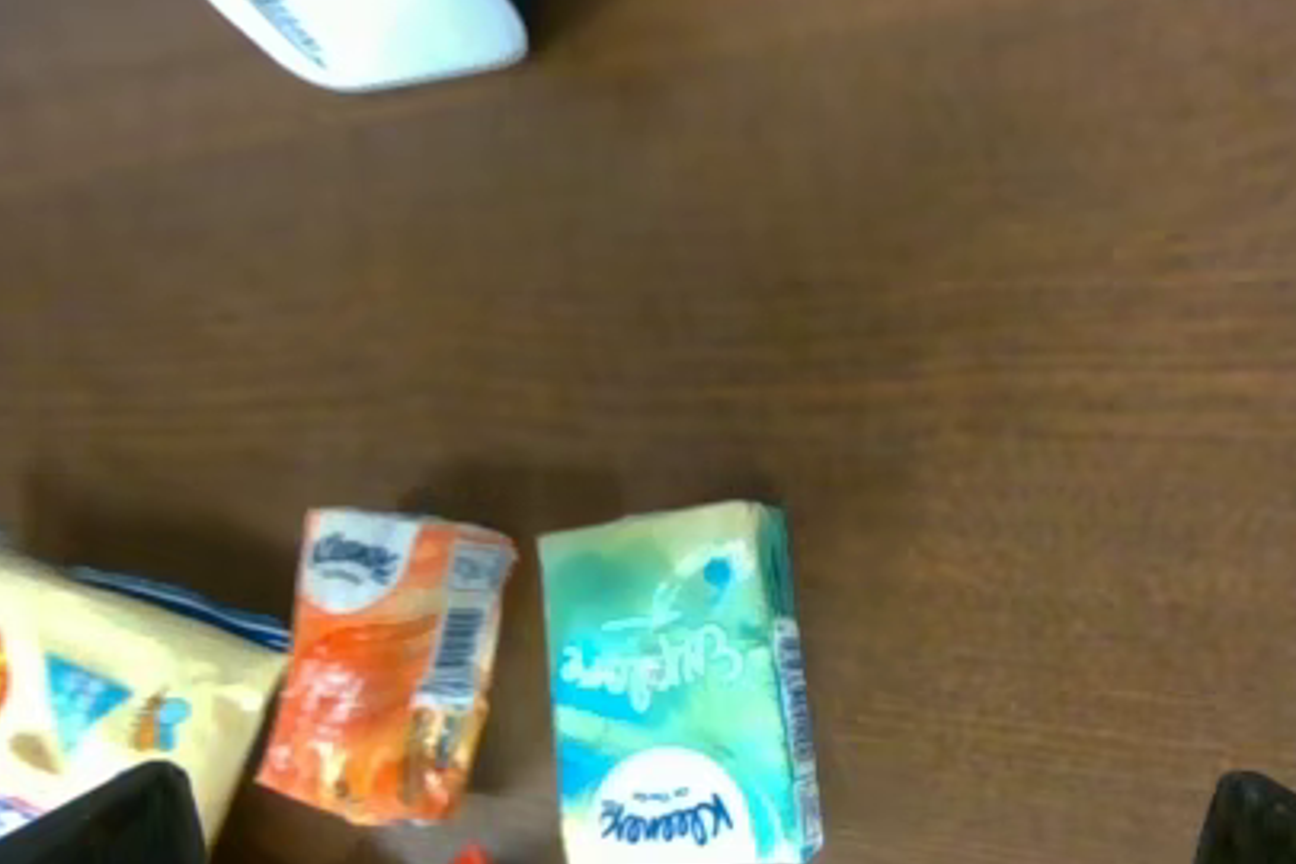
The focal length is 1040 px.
- To get to the packet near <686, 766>, what vertical direction in the photo does the snack bag near <401, 577> need to move in?
- Down.
- Direction check: does moving the snack bag near <401, 577> to the packet mean going left or right in the image?
- Right.
- Quick check: is the snack bag near <401, 577> too wide for fingers that open to 0.8 inches? True or false?
- True.
